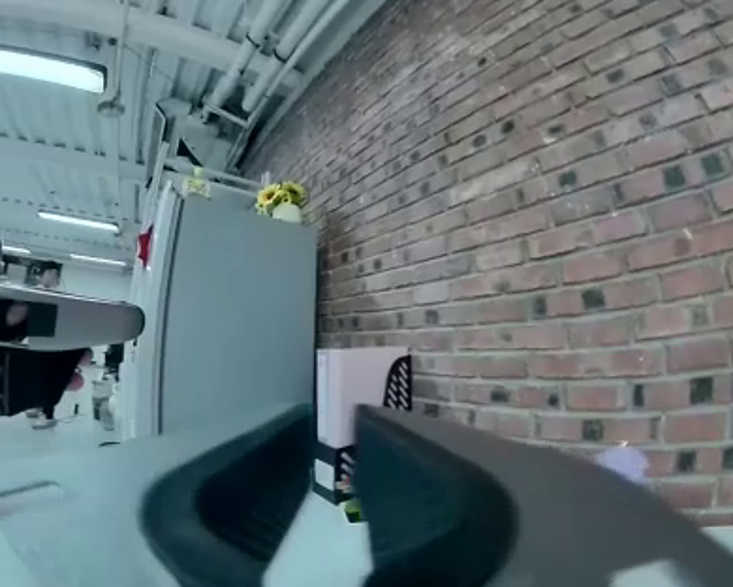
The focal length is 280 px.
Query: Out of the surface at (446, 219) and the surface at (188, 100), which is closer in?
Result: surface at (446, 219)
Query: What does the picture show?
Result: A dark two-fingered gripper reaches over a pale surface near a brick wall, with a magazine file and a tall grey cabinet ahead.
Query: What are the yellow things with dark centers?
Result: Sunflowers
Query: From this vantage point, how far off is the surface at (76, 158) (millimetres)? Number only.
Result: 1990
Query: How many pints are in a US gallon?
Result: 8 pints
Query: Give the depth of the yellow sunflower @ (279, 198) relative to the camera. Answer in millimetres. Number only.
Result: 980
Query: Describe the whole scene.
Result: A gripper's dark jaws fill the foreground of an indoor room, with a brick wall on the right and a tall grey cabinet-like unit topped with yellow flowers near the middle. A black file holder with white contents stands by the wall. On the left, the room stretches back under ceiling lights and white pipes, and part of a person in dark clothing is visible.
